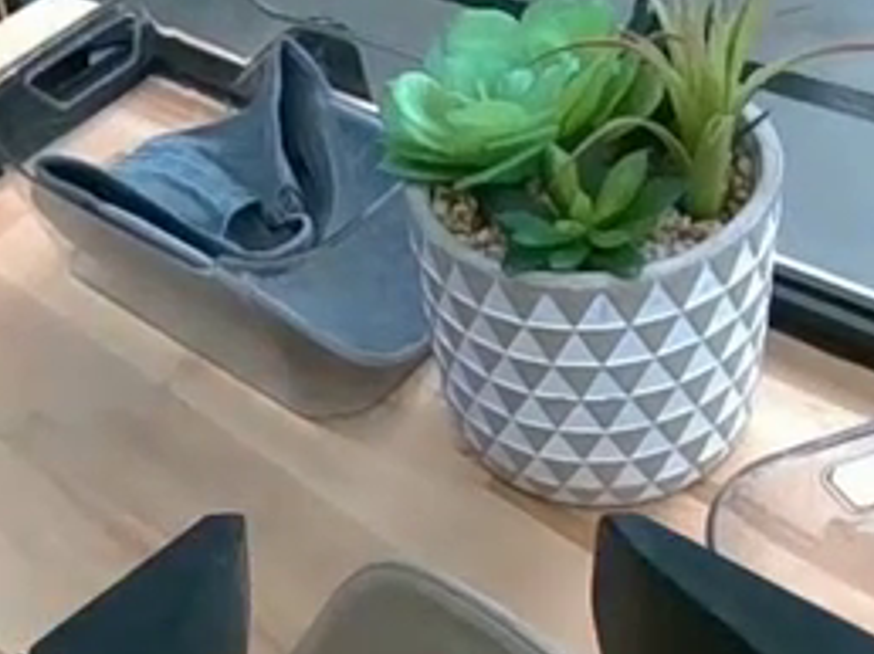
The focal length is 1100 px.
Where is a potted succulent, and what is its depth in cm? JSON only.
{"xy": [580, 140], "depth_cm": 36.3}
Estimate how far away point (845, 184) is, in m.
1.715
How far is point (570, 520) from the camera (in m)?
0.433
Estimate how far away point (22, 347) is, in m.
0.580
